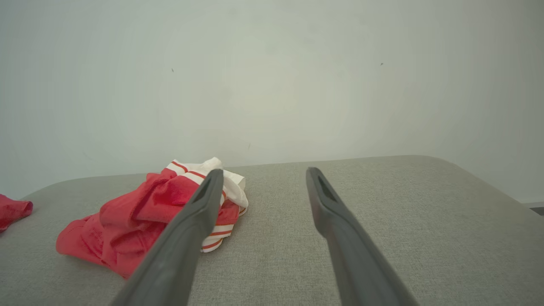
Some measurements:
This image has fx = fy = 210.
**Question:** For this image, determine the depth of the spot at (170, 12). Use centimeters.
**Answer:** Maybe 53.6 centimeters.

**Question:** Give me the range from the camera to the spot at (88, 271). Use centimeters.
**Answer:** Close to 25.1 centimeters.

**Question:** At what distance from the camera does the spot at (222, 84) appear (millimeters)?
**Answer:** 599 millimeters or so.

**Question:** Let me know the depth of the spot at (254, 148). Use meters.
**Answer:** That's 0.668 meters.

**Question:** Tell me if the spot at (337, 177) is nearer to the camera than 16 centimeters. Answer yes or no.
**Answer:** no

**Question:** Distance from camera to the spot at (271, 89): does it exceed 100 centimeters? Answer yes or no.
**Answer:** no

